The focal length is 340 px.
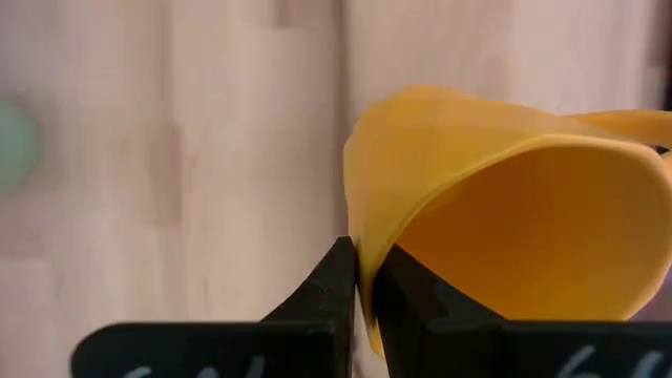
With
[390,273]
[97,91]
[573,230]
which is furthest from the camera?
[97,91]

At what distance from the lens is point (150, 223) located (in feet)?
0.799

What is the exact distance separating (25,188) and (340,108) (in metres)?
0.222

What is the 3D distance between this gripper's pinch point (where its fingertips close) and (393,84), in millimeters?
134

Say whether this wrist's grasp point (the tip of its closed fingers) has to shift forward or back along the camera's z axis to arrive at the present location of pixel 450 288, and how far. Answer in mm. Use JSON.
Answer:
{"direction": "back", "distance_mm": 38}

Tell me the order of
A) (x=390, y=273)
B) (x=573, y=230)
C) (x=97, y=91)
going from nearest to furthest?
(x=390, y=273) < (x=573, y=230) < (x=97, y=91)

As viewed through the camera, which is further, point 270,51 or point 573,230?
point 270,51

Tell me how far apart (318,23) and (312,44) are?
15mm

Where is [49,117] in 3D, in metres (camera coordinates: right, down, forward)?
(-0.189, -0.050, 0.226)

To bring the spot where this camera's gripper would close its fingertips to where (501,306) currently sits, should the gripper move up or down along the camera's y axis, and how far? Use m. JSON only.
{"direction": "down", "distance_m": 0.022}

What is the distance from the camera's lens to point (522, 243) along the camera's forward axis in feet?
0.432

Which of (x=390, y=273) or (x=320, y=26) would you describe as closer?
(x=390, y=273)

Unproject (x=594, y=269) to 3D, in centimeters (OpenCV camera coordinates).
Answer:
(8.9, 2.7, 11.6)

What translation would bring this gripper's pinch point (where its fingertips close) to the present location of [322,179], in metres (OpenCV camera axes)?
(-0.018, -0.028, 0.147)

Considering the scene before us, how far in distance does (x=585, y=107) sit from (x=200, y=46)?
26.4cm

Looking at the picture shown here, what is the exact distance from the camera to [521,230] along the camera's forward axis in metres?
0.132

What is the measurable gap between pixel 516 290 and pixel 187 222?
212 mm

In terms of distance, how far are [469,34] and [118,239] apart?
0.899 ft

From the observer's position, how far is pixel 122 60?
0.745ft

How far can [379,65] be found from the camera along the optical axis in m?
0.207

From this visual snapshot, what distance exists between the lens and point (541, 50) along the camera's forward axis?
8.62 inches

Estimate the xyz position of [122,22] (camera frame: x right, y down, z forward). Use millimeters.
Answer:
(-139, -112, 224)

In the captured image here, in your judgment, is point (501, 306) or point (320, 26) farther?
point (320, 26)

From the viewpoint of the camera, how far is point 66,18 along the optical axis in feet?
0.720

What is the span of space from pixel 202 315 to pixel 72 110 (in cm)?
16.9

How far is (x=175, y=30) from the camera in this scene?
0.752 ft

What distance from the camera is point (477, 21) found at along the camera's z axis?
211mm
